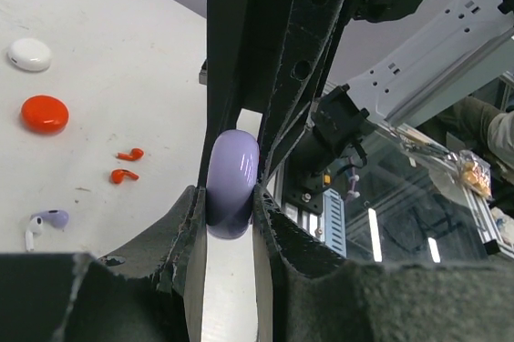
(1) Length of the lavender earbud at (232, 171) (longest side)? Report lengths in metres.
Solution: It measures roughly 0.045 metres.
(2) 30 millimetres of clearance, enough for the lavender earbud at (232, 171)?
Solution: Yes.
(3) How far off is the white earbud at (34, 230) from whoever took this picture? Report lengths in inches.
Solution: 13.2 inches from the camera.
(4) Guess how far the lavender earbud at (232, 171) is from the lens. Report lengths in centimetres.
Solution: Approximately 14.0 centimetres.
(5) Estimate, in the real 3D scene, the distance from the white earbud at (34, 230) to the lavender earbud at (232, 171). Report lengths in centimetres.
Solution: Best guess: 27.7 centimetres.
